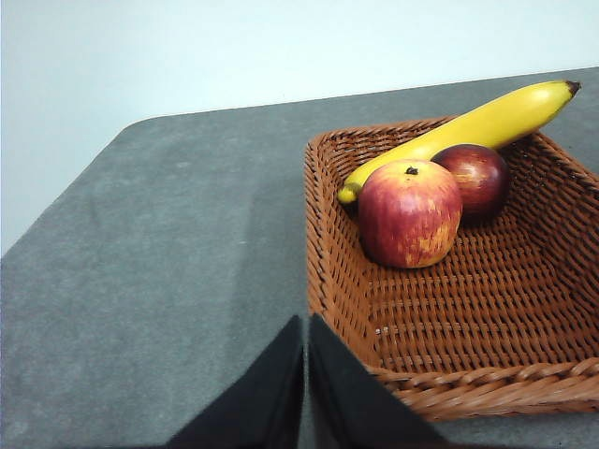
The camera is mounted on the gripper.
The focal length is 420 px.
The range from the camera to the point at x=240, y=70 is 667 mm.
The distance from the camera to the wicker basket @ x=448, y=318 is 264 mm.
In the real scene, the point at x=148, y=30 and the wicker basket @ x=448, y=318 are separated by 602 mm, point to point.
Relative to the camera, the point at x=148, y=30 sits at a depth of 635 mm.
